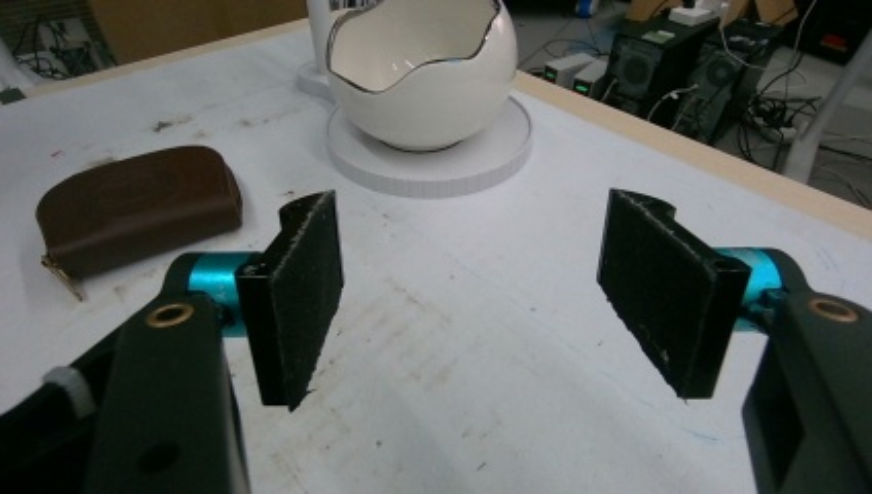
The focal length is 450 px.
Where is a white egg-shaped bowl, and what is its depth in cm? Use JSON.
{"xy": [437, 99], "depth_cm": 27.7}
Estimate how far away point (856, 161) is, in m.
1.483
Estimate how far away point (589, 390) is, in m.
0.208
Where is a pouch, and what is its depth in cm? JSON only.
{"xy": [142, 204], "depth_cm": 26.7}
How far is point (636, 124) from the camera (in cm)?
42.0
